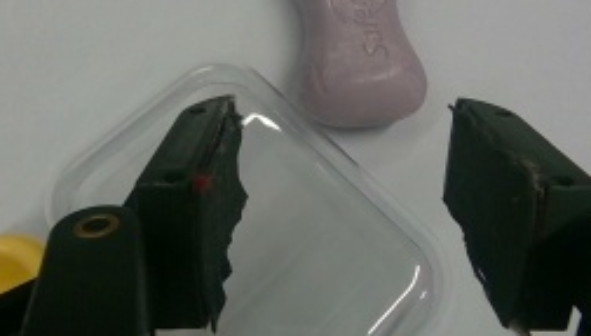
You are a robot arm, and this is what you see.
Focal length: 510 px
Prompt: Tell me which of point 45,146 and point 71,233 sits nearer to the lens.
(1) point 71,233 (2) point 45,146
Response: 1

Prompt: What is the distance between point 45,146 and point 343,17, measured point to point?
(1) 0.227 m (2) 0.661 m (3) 0.133 m (4) 0.387 m
Response: 3

Prompt: Is point 423,139 less than 0.5 m from the camera?
(1) No (2) Yes
Response: 2

Prompt: How far apart are point 191,285 and point 423,139 in real space, point to point?
(1) 0.322 m (2) 0.150 m (3) 1.474 m (4) 0.689 m
Response: 2

Prompt: distance from camera to point 474,186?
(1) 0.052 m (2) 0.165 m (3) 0.092 m (4) 0.029 m
Response: 3

Prompt: Which is closer: point 167,36, point 343,17?
(1) point 167,36 (2) point 343,17
Response: 2

Prompt: Distance of point 191,285 from the lens?
(1) 0.043 m (2) 0.080 m
Response: 2

